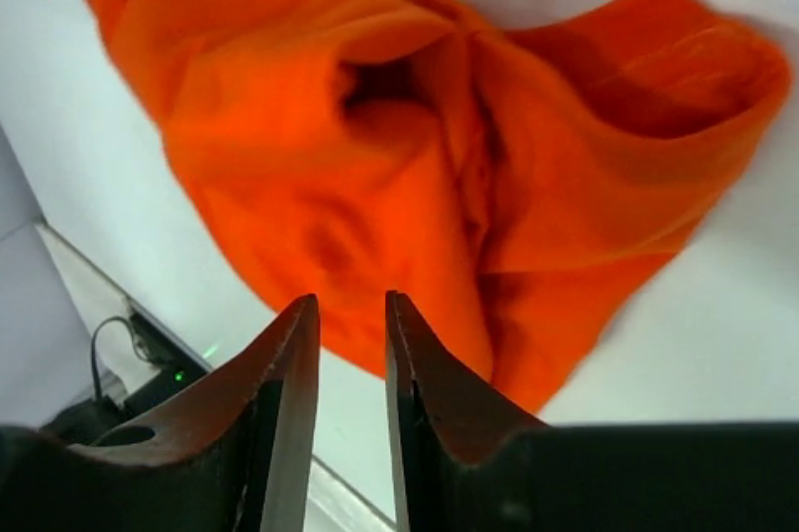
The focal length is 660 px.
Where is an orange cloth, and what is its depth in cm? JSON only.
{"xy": [369, 142], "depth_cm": 16.7}
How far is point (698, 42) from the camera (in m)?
0.15
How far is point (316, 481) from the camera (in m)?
0.56
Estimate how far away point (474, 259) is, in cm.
22.7
